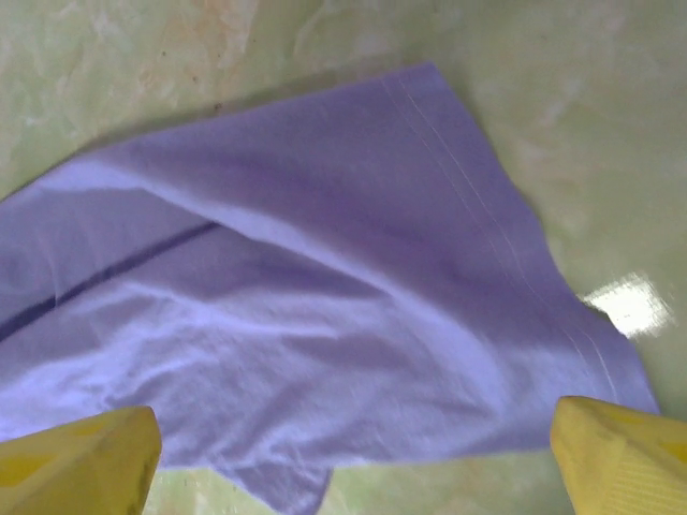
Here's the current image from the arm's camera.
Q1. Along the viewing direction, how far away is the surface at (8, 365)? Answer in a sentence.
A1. The depth of the surface at (8, 365) is 263 millimeters.

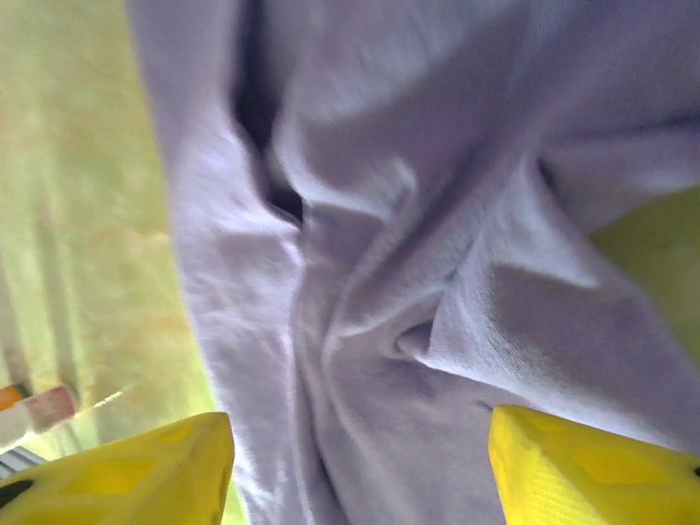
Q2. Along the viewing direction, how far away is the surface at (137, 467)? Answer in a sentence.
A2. The depth of the surface at (137, 467) is 71 millimeters.

